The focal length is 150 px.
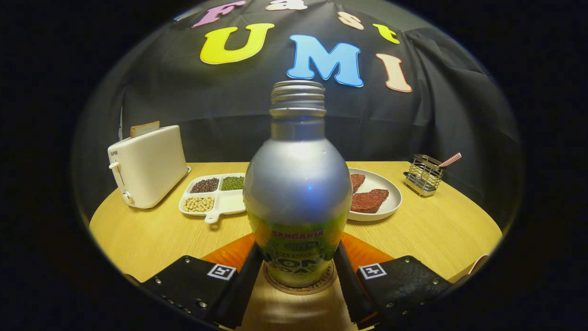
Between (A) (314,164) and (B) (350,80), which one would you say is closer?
(A) (314,164)

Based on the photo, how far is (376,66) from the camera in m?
0.507

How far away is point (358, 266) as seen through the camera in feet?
0.235

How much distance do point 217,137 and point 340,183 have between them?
55.9cm

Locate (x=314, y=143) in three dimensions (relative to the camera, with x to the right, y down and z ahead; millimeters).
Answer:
(10, -13, 78)

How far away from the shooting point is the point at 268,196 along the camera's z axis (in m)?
0.070

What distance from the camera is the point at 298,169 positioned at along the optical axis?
7.0 centimetres

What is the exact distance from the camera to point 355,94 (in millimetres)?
549

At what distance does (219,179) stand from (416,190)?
0.524 meters

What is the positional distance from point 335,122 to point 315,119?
0.556 metres

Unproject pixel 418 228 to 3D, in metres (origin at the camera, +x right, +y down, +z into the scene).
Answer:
(0.228, 0.130, 0.188)

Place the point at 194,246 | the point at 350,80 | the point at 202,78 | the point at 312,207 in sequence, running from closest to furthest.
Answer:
the point at 312,207, the point at 194,246, the point at 202,78, the point at 350,80

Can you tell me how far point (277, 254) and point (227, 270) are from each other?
1.40 inches

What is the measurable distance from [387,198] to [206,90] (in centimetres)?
69.1

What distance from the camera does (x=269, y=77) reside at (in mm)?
474

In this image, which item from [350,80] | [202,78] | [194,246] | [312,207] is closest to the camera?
[312,207]

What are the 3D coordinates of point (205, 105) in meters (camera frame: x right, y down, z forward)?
(-0.330, -0.259, 0.467)

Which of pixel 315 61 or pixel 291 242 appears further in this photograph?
pixel 315 61

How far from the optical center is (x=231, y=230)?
211mm

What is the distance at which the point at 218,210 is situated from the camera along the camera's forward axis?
0.814ft

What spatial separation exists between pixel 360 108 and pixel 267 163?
25.35 inches

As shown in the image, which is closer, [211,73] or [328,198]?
[328,198]

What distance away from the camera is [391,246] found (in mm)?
165
